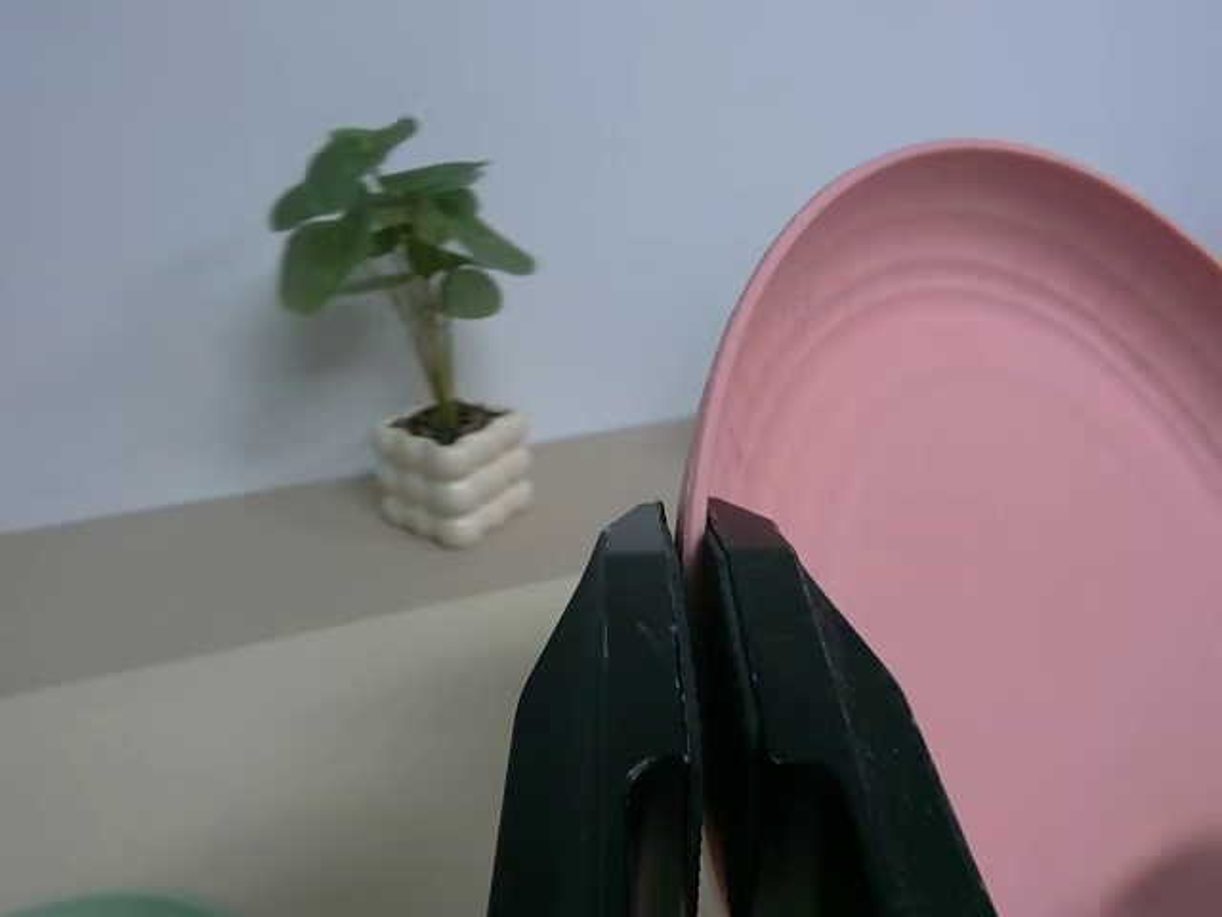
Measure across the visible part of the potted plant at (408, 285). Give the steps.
True span: about 27.7 cm
Opposite edges: (334, 131), (517, 511)
Apparent span = sqrt((517 - 334)^2 + (511 - 131)^2) = 422 px
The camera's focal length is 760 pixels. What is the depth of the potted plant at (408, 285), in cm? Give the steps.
Depth = focal length * true span / apparent span = 760 * 27.7 / 422 = 49.9 cm
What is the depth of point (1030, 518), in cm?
15.2
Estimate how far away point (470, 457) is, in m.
0.52
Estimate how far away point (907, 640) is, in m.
0.13
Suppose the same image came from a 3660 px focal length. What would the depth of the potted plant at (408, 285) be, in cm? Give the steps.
Depth = focal length * true span / apparent span = 3660 * 27.7 / 422 = 240.2 cm
